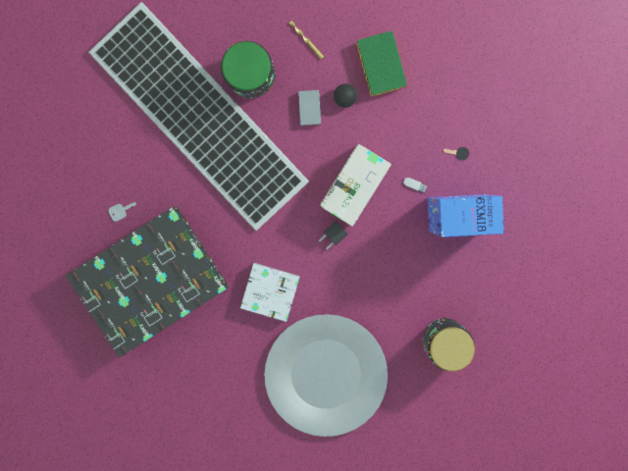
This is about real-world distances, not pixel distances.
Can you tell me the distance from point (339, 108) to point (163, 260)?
413 mm

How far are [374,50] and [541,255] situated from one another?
47.4 centimetres

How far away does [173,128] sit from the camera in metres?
1.78

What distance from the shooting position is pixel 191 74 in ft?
5.84

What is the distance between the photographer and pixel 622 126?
5.909 ft

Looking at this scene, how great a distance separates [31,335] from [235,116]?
0.54 meters

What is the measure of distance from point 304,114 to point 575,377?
68.3 centimetres

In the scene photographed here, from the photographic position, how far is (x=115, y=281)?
1.76 m

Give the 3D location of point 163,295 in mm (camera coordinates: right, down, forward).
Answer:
(-263, 105, 1757)

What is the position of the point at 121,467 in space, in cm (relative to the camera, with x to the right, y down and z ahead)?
(-35.2, 42.4, 183.6)

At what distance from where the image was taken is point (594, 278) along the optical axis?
5.959ft

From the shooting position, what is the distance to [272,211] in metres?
1.80

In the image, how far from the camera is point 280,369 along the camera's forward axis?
1815 mm

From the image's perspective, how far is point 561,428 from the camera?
1.83 metres
